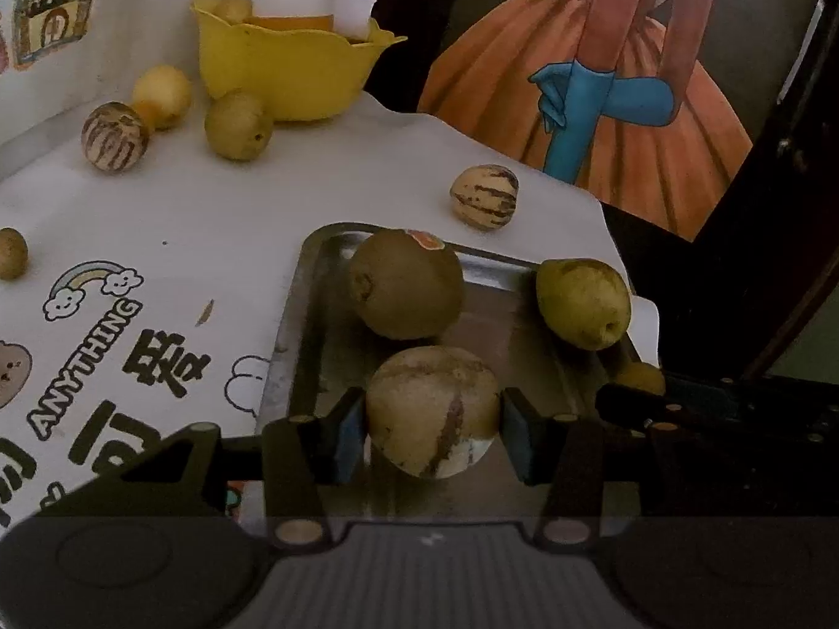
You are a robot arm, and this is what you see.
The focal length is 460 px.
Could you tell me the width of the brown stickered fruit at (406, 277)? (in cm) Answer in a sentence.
The physical width of the brown stickered fruit at (406, 277) comes out to 5.6 centimetres.

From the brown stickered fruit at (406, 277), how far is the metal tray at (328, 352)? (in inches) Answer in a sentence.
Taking depth into account, the brown stickered fruit at (406, 277) and the metal tray at (328, 352) are 2.0 inches apart.

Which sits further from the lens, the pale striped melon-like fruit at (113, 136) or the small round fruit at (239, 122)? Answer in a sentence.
Comparing how far the small round fruit at (239, 122) and the pale striped melon-like fruit at (113, 136) are from the camera, the farther is the small round fruit.

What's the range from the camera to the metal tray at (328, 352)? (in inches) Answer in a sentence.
The distance between the lens and the metal tray at (328, 352) is 8.2 inches.

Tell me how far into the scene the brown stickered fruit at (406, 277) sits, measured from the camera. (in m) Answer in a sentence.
The camera sees the brown stickered fruit at (406, 277) at a depth of 0.204 metres.

